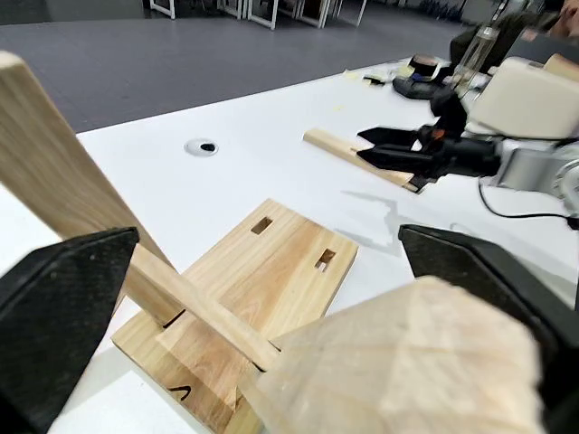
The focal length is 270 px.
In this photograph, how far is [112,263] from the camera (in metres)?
0.085

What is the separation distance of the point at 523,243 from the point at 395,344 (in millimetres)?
518

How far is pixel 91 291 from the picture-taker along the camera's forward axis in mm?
75

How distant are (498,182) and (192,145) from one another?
474 mm

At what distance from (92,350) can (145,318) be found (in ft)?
0.679

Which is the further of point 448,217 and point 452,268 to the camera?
point 448,217

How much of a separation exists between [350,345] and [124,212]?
13.6cm

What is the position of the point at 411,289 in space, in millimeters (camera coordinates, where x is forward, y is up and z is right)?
(72, -16, 33)

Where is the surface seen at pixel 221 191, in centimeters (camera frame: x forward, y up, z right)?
(42.6, 5.7, -10.1)

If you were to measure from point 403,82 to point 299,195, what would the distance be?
0.692m

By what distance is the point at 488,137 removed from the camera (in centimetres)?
34.5

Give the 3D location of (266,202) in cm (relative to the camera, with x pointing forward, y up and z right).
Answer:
(38.8, 3.6, -2.8)

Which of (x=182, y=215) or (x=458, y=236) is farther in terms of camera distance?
(x=182, y=215)

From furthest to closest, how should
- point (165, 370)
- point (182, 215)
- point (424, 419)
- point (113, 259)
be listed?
point (182, 215) → point (165, 370) → point (113, 259) → point (424, 419)

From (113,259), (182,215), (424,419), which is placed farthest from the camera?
(182,215)

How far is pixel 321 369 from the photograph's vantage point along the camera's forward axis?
9.4cm

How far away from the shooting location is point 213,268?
0.304 metres

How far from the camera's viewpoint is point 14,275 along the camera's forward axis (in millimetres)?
59

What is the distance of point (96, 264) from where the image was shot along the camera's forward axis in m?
0.078

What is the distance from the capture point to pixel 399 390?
54 mm

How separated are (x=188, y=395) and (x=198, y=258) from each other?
0.472 feet

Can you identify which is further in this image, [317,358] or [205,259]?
[205,259]

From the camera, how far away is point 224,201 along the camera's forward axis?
16.14 inches
